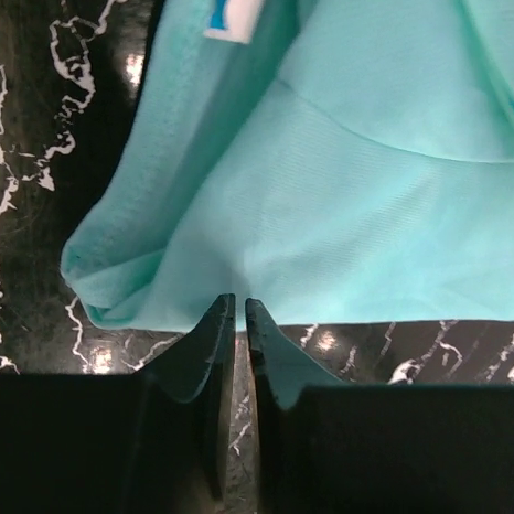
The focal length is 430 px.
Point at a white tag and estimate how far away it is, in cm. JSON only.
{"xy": [237, 1], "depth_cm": 10.6}
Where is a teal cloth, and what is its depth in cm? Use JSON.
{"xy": [382, 161], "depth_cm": 14.5}
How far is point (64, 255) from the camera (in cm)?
13.2
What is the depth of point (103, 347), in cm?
16.1
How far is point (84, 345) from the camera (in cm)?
15.7
